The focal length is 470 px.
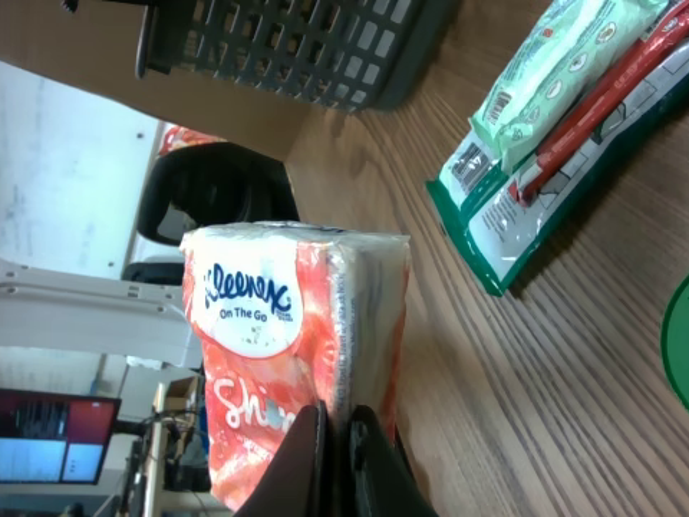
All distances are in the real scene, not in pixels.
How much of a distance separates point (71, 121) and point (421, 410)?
103.88 inches

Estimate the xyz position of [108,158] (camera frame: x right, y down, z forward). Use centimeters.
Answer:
(-130.7, -55.2, 254.4)

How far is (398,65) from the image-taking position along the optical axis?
51.0 cm

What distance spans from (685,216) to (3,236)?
128.40 inches

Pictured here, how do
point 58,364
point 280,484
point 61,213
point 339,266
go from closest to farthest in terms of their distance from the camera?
point 280,484
point 339,266
point 61,213
point 58,364

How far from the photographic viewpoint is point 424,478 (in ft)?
1.211

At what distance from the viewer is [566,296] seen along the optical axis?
0.946 ft

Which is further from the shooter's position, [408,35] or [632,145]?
[408,35]

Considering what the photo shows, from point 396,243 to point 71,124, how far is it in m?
2.803

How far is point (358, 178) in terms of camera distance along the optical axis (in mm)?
607

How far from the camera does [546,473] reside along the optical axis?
0.275 metres

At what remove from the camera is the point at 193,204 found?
5.322 ft

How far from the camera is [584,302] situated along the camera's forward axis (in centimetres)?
27.7

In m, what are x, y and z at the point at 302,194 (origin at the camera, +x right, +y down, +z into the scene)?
(-0.073, -0.109, 0.797)

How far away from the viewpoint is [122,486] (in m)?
1.751

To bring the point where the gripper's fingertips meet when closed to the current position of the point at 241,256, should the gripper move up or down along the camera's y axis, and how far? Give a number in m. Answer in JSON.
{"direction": "up", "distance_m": 0.035}

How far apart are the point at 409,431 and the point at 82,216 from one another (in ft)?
9.296

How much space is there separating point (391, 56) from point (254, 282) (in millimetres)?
459

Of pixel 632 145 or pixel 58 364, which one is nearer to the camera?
pixel 632 145

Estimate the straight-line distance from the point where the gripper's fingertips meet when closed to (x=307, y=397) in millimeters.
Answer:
9

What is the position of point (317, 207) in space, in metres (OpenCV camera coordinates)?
(-0.041, -0.079, 0.719)

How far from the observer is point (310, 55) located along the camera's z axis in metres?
0.480

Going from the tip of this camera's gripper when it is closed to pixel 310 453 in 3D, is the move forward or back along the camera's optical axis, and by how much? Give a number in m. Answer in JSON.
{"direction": "back", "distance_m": 0.023}

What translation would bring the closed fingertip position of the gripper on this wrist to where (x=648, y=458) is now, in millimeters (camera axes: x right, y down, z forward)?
(150, 63, 132)

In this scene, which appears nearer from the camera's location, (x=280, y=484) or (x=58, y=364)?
(x=280, y=484)

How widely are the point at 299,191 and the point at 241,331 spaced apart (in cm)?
72.8

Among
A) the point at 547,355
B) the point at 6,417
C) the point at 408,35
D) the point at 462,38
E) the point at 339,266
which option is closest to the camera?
the point at 339,266
